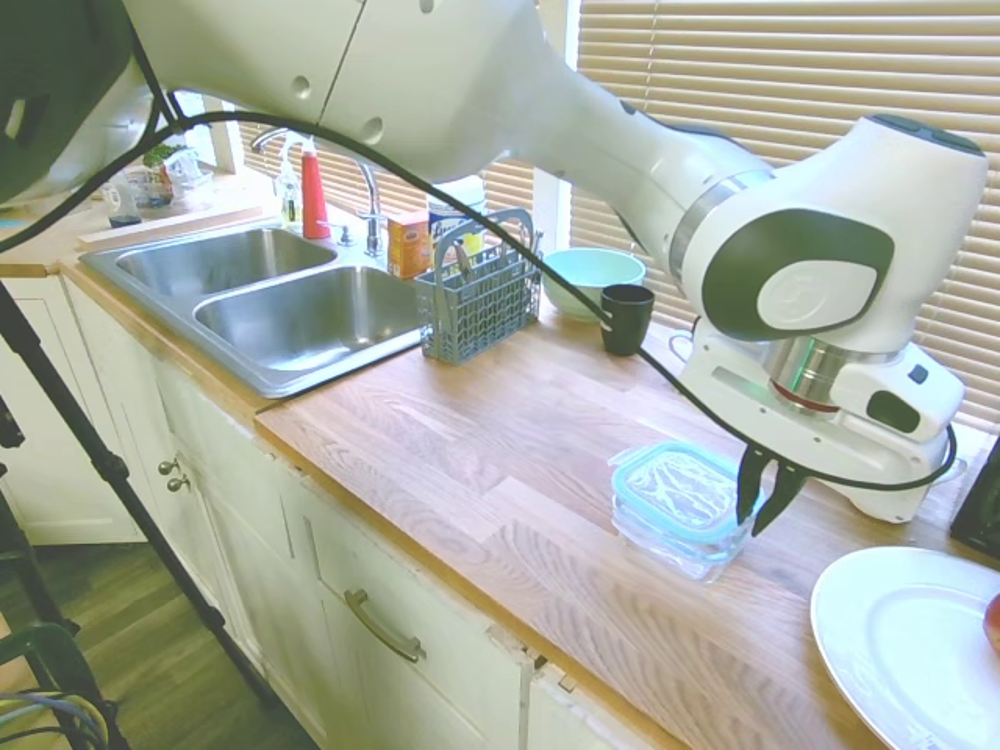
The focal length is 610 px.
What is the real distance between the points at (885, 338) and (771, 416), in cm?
11.1
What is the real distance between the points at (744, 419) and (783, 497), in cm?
7.4
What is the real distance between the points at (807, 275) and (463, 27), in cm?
21.9
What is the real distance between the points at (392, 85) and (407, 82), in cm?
0.6
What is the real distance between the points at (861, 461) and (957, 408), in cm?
7.0
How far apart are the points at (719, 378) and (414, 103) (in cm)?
35.1
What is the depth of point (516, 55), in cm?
25.1
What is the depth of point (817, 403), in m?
0.431
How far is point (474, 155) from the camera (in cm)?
27.8
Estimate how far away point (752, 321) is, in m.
0.344
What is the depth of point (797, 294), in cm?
33.5
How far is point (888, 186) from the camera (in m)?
0.329
